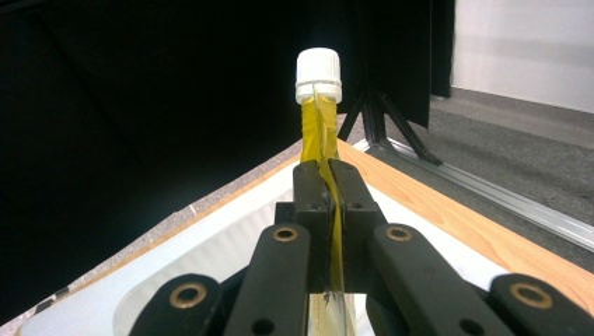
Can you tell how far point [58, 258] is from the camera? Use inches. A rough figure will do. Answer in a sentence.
Relative to the camera, point [58, 258] sits at a depth of 45 in.
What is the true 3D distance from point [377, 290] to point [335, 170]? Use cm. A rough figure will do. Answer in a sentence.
A string stretched from point [377, 290] to point [335, 170] would measure 4 cm.
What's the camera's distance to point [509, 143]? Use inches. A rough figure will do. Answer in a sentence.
From where the picture was taken, point [509, 143] is about 53 in away.
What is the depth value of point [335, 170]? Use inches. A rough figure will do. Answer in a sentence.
The depth of point [335, 170] is 4 in.
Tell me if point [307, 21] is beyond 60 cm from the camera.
Yes
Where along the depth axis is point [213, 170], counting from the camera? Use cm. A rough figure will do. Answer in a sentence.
Relative to the camera, point [213, 170] sits at a depth of 136 cm.
